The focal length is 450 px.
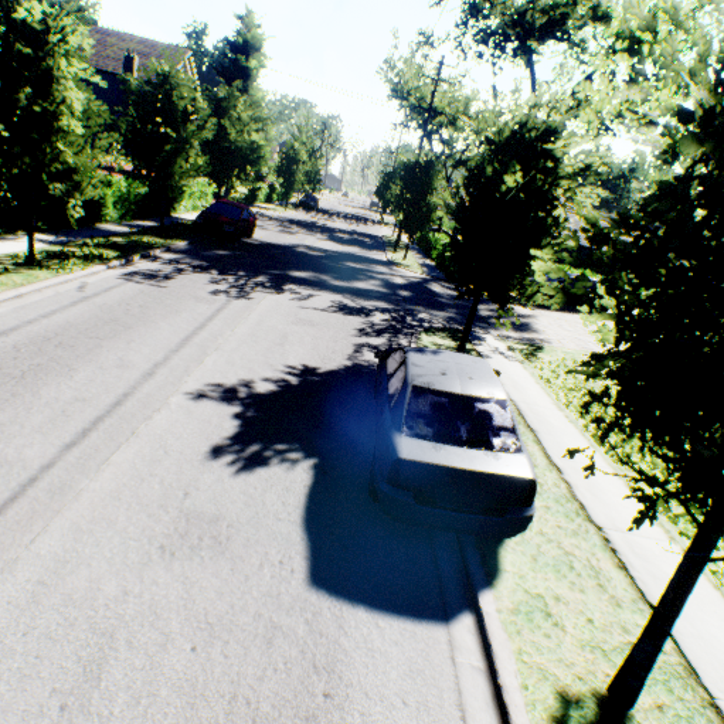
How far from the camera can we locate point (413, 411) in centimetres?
568

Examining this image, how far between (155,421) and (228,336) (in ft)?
12.7

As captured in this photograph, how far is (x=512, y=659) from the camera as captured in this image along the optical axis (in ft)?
14.0

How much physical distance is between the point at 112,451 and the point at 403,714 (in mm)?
4343

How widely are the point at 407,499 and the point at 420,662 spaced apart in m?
1.49

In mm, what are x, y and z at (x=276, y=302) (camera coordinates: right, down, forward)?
(-2534, -1826, 13518)

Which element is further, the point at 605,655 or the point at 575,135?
the point at 575,135

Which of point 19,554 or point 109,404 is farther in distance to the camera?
point 109,404

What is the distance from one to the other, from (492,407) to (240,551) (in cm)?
339

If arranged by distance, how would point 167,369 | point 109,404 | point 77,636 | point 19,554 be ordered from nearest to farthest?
point 77,636, point 19,554, point 109,404, point 167,369

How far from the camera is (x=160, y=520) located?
16.2 ft

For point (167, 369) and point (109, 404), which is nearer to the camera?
point (109, 404)

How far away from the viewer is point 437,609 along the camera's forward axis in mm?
4724

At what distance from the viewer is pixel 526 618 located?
4729 millimetres

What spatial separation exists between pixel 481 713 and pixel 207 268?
14.6 m

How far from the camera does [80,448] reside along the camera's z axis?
5.69 m

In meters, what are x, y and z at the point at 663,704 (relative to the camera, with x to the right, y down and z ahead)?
(2.69, 3.03, 4.19)

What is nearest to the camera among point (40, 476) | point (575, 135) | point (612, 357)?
point (612, 357)

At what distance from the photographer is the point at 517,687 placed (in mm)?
4033

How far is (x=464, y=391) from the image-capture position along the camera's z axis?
593 centimetres

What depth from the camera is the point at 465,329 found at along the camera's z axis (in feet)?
36.9

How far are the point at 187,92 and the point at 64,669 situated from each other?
1800cm

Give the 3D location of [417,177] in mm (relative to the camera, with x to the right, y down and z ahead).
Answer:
(3268, -10894, 26025)
